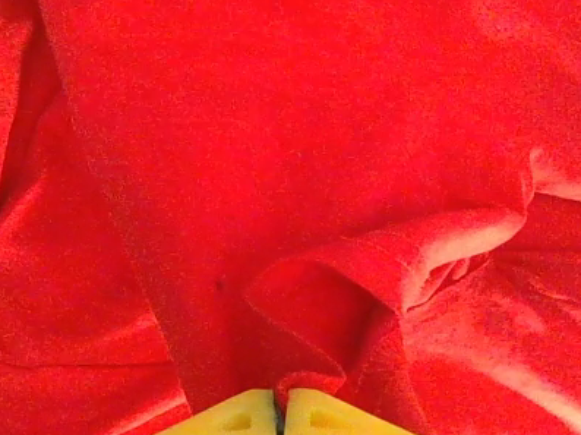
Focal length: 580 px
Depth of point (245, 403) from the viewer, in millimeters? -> 85 mm.
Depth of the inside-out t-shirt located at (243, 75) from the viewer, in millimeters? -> 181 mm.
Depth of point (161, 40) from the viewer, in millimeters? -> 168 mm.
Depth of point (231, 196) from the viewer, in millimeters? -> 163 mm.
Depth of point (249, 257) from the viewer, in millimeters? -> 153 mm.
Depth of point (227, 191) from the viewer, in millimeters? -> 163 mm.
